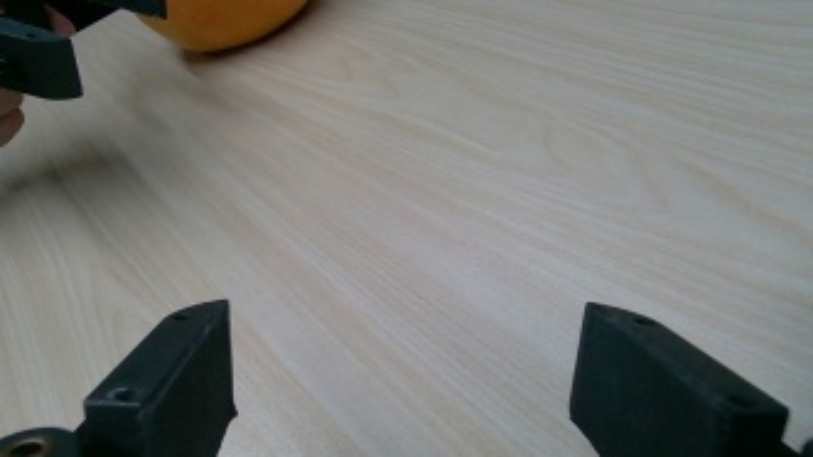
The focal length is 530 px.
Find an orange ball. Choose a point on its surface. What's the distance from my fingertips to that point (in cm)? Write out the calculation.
Where the fingertips would meet: at (392, 335), depth: about 11.2 cm
Orange ball: at (212, 25), depth: about 33.2 cm
Ahead = object depth - fingertip depth = 33.2 - 11.2 = 22.0 cm
Right of the fingertips: about -9.5 cm
Down from the fingertips: about -17.7 cm
Total distance = sqrt(ahead^2 + right^2 + down^2) = sqrt(22.0^2 + (-9.5)^2 + (-17.7)^2) = 29.8 cm
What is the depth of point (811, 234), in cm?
15.6
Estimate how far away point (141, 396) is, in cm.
6.7
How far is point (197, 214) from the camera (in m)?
0.250
